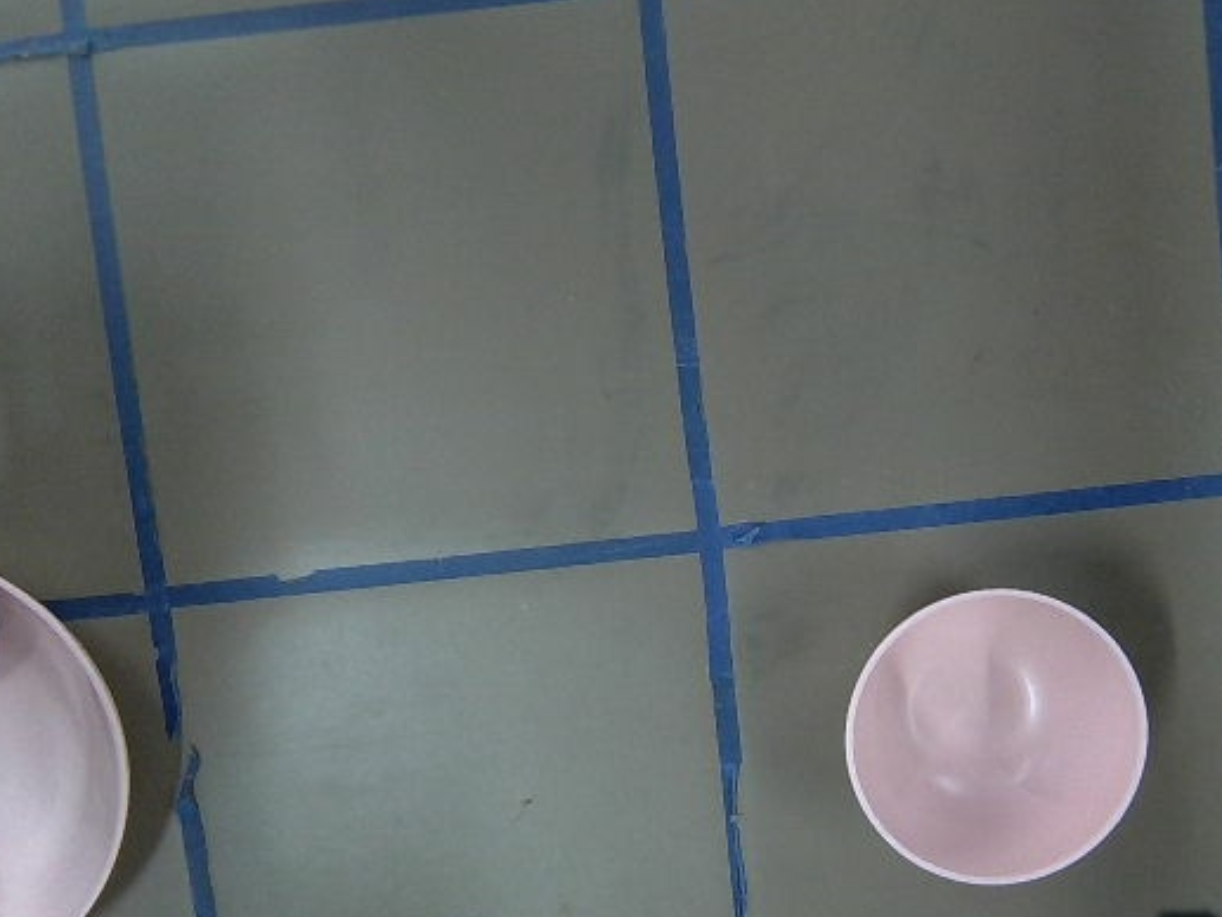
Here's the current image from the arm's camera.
Operator: Measure the width of the bowl near column 998, row 717 from the image. Report lengths in cm. Digits only.
Robot: 12.1
Operator: From this vantage point, how far off is the bowl near column 998, row 717 (cm)? Digits only.
Robot: 48.6
